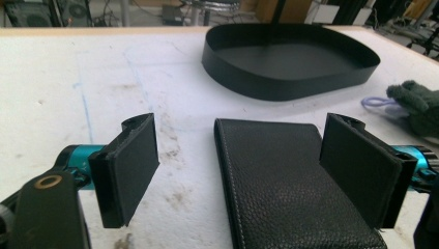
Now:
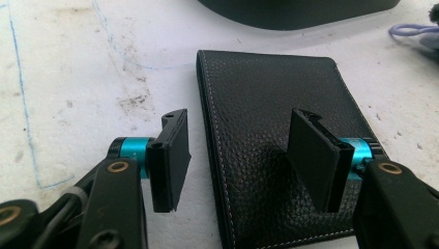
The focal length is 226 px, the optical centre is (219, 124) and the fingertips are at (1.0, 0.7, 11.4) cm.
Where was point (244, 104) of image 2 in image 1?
[250, 158]
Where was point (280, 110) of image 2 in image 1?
[276, 163]
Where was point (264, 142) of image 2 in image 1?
[265, 186]
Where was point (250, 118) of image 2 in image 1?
[254, 168]
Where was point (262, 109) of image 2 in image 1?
[263, 162]
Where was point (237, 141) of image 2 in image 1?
[246, 184]
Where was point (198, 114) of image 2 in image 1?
[215, 165]
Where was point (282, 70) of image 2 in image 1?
[277, 133]
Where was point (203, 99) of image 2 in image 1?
[220, 153]
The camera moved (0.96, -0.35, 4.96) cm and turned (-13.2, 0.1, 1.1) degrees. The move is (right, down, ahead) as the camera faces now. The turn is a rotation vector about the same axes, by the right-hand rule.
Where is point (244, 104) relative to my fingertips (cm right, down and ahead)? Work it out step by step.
Match in image 1: (250, 158)
Lens distortion: small
With the camera's turn undone = (250, 158) rotated by (13.2, -0.1, -1.1) degrees = (250, 105)
Parallax in x = 250 − 244 = 6 px, too small to triangulate
Depth ≈ 13.0 cm
Right of the camera = (x − centre x) × depth ÷ focal length = (244 − 219) × 13.0 ÷ 226 = 1.4 cm
Down from the camera = (y − centre y) × depth ÷ focal length = (104 − 124) × 13.0 ÷ 226 = -1.2 cm
Offset = (right, down, depth) − fingertips = (1.4, -1.2, 13.0) − (1.0, 0.7, 11.4) = (0.4, -1.9, 1.6) cm
Between the fingers? no
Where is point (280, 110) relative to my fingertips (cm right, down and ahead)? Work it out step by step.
Match in image 1: (276, 163)
Lens distortion: small
With the camera's turn undone = (276, 163) rotated by (13.2, -0.1, -1.1) degrees = (275, 109)
Parallax in x = 275 − 280 = -5 px, too small to triangulate
Depth ≈ 12.1 cm
Right of the camera = (x − centre x) × depth ÷ focal length = (280 − 219) × 12.1 ÷ 226 = 3.3 cm
Down from the camera = (y − centre y) × depth ÷ focal length = (110 − 124) × 12.1 ÷ 226 = -0.7 cm
Offset = (right, down, depth) − fingertips = (3.3, -0.7, 12.1) − (1.0, 0.7, 11.4) = (2.3, -1.4, 0.7) cm
Between the fingers? maybe
